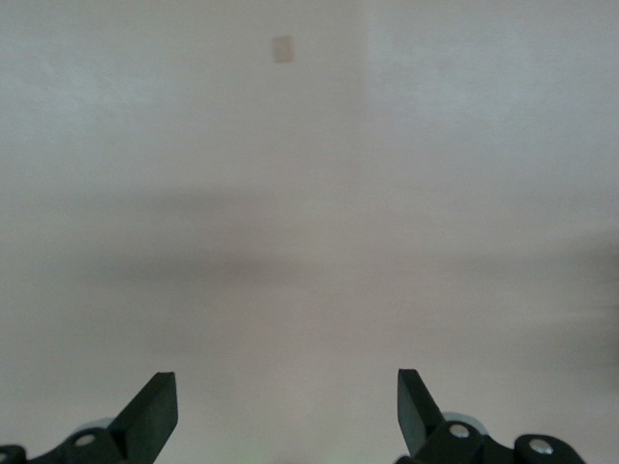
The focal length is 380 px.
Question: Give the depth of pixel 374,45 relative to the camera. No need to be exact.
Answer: 18 inches.

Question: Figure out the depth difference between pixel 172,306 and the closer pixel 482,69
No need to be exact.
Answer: 4 inches.

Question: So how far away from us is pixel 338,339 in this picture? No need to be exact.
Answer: 22 inches.

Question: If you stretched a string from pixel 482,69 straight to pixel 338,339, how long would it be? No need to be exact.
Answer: 16 inches.

